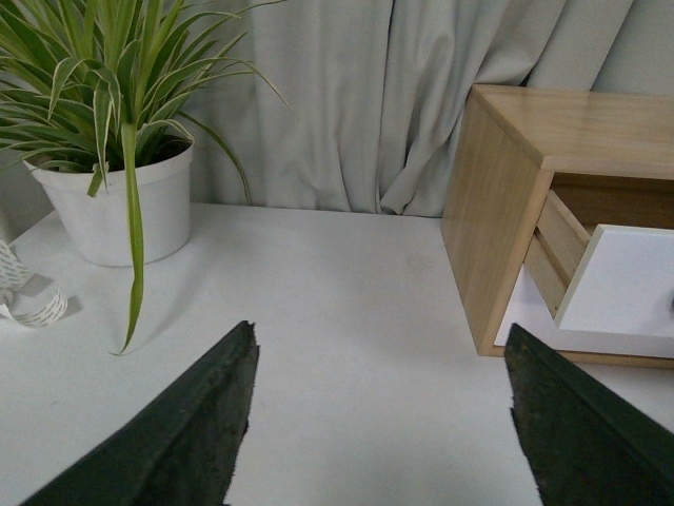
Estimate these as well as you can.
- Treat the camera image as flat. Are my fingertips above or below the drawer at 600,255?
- Below
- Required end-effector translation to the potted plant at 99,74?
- 20.2 centimeters to the left / 3.0 centimeters up / 29.3 centimeters forward
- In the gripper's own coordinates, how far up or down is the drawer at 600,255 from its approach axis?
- 5.5 centimeters down
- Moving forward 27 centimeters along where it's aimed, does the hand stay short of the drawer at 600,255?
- No
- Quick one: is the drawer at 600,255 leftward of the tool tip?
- No
